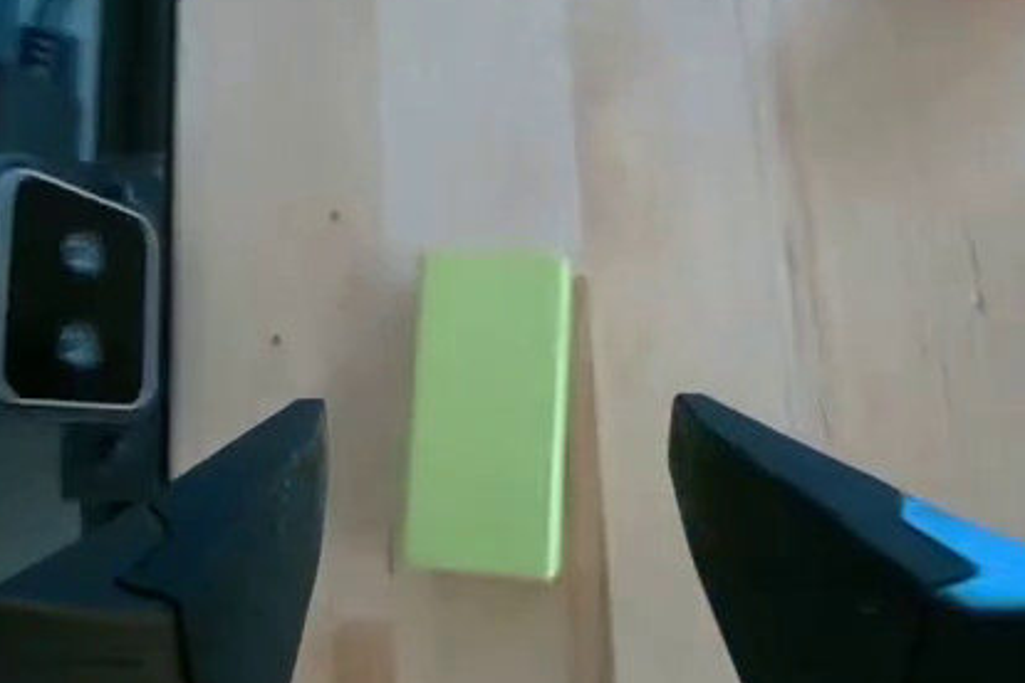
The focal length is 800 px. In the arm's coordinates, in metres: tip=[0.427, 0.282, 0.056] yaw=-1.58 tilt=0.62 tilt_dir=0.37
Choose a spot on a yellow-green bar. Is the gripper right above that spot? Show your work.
Yellow-green bar: pixel (491, 414)
Where the gripper would land: (544, 438)
Gap right in the picture ≈ -0.010 m
Gap up in the picture ≈ 0.005 m
Picture right, in the arm's axes = (cos(yaw), sin(yaw)) = (cos(-1.58), sin(-1.58)) = (-0.009, -1.000)
Picture up, in the arm's axes = (-sin(yaw), cos(yaw)) = (1.000, -0.009)
Move = gap right × picture right + gap up × picture up = -0.010 × (-0.009, -1.000) + 0.005 × (1.000, -0.009) = (0.005, 0.010) m
Target = tip + move = (0.427, 0.282) + (0.005, 0.010) = (0.432, 0.292) m
Distance to move = √(0.005² + 0.010²) = 0.011 m
Lined up (within 0.02 m)? 0.011 < 0.02, so yes
